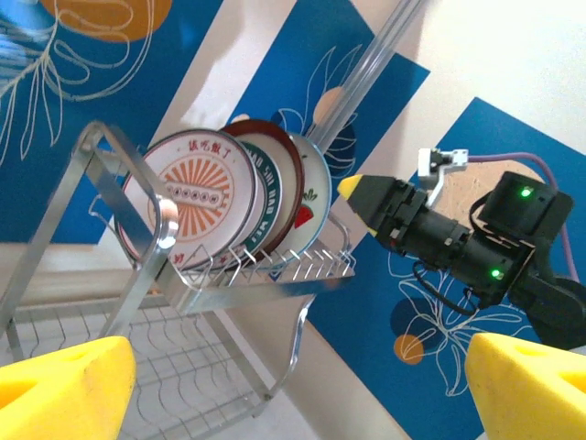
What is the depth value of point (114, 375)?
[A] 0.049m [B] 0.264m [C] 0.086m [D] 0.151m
[C] 0.086m
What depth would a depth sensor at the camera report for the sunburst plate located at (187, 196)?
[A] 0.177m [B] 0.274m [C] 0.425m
[C] 0.425m
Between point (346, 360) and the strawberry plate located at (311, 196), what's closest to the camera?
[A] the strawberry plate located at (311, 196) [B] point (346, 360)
[A] the strawberry plate located at (311, 196)
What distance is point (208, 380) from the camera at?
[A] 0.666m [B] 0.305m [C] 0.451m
[A] 0.666m
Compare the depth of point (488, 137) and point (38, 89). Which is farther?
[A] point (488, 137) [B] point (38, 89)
[A] point (488, 137)
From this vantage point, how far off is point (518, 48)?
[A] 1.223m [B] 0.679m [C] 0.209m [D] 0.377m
[B] 0.679m
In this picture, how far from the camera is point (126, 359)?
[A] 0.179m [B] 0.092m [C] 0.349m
[B] 0.092m
